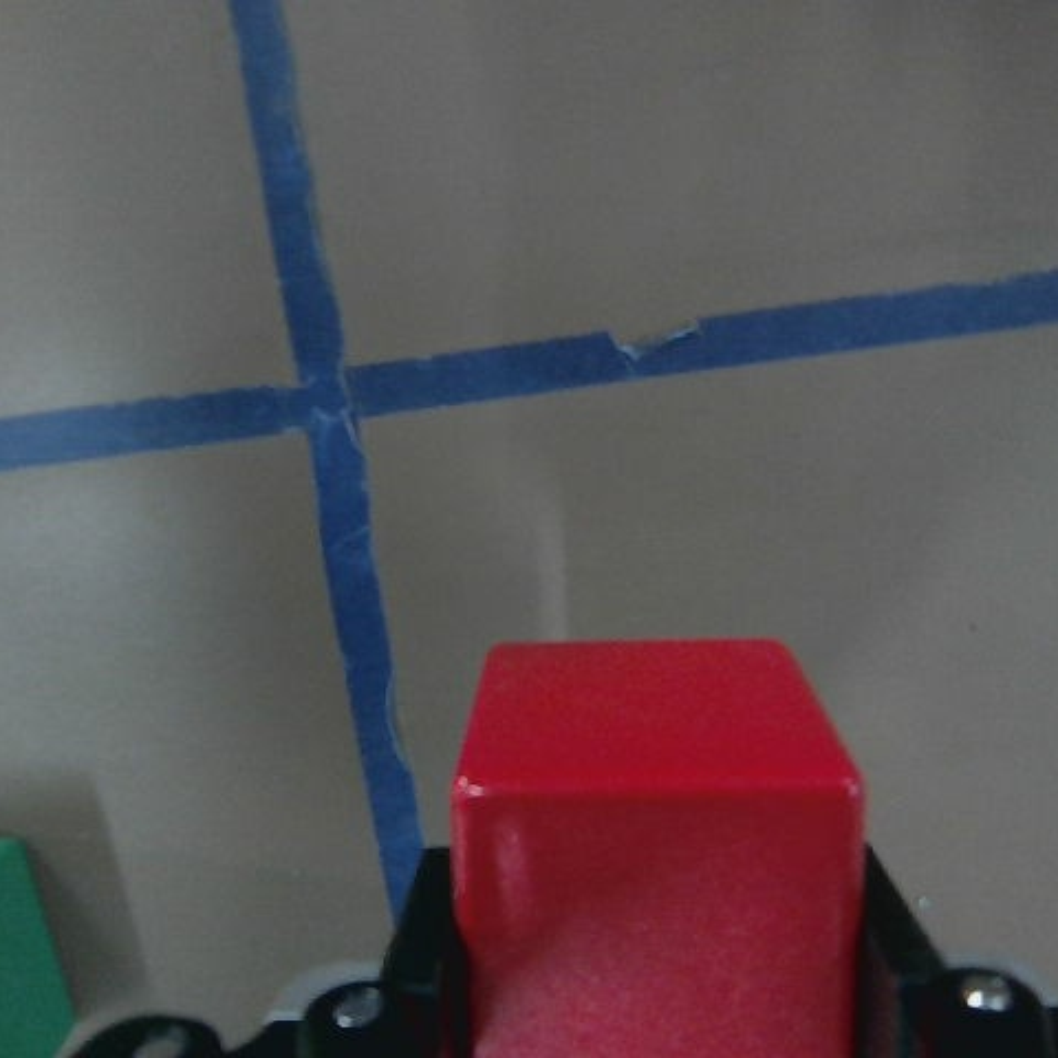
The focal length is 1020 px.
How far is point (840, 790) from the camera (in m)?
0.124
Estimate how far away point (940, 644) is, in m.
0.207
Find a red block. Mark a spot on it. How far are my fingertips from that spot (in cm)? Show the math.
Where the fingertips would meet: at (640, 899), depth ≈ 16.0 cm
Red block: at (660, 794), depth ≈ 12.4 cm
Ahead = object depth - fingertip depth = 12.4 - 16.0 = -3.6 cm
Right of the fingertips ≈ 0.0 cm
Down from the fingertips ≈ -2.6 cm
Total distance = √(ahead² + right² + down²) = √((-3.6)² + 0.0² + (-2.6)²) = 4.4 cm
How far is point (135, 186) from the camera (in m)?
0.183
